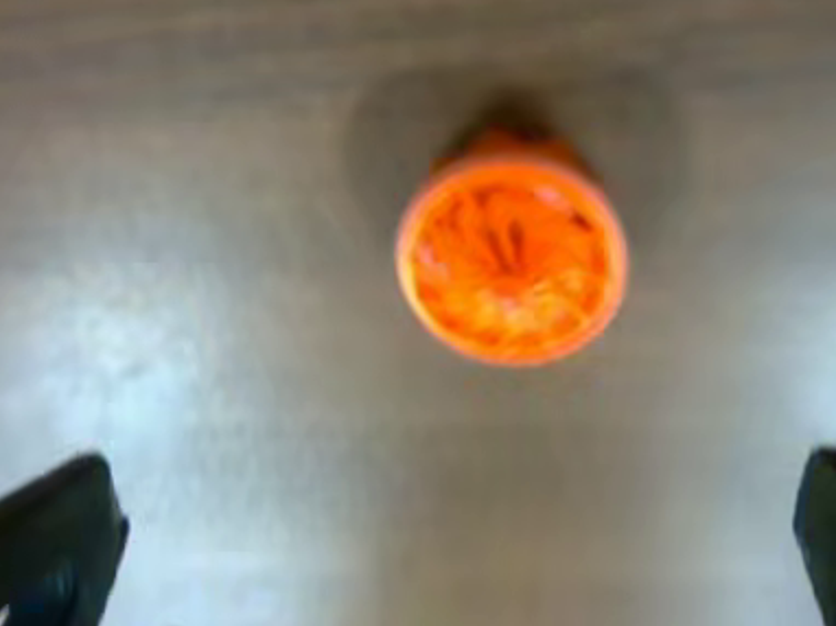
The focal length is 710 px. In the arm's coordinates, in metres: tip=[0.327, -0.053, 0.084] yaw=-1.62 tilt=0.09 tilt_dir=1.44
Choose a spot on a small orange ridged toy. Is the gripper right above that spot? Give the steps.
Small orange ridged toy: pixel (511, 237)
Where the gripper would land: (491, 251)
Error right in the image ≈ 0.005 m
Error up in the image ≈ 0.003 m
Image right, in the arm's axes = (cos(yaw), sin(yaw)) = (cos(-1.62), sin(-1.62)) = (-0.049, -0.999)
Image up, in the arm's axes = (-sin(yaw), cos(yaw)) = (0.999, -0.049)
Move = error right × image right + error up × image up = 0.005 × (-0.049, -0.999) + 0.003 × (0.999, -0.049) = (0.003, -0.005) m
Target = tip + move = (0.327, -0.053) + (0.003, -0.005) = (0.330, -0.058) m
Distance to move = √(0.003² + (-0.005)²) = 0.006 m
Lined up (within 0.02 m)? 0.006 < 0.02, so yes
